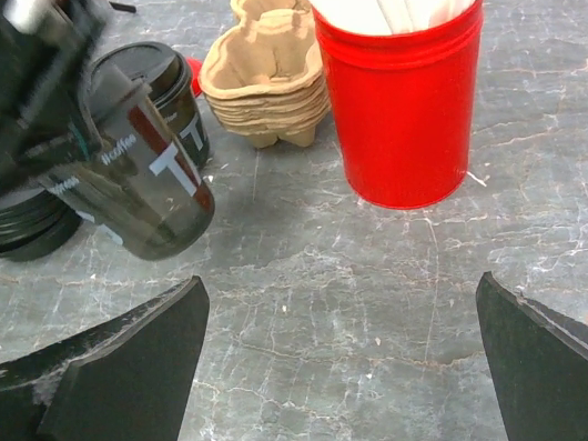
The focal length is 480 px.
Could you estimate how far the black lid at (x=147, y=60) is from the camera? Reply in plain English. The black lid at (x=147, y=60) appears at a camera distance of 38 centimeters.
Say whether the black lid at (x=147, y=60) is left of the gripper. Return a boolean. true
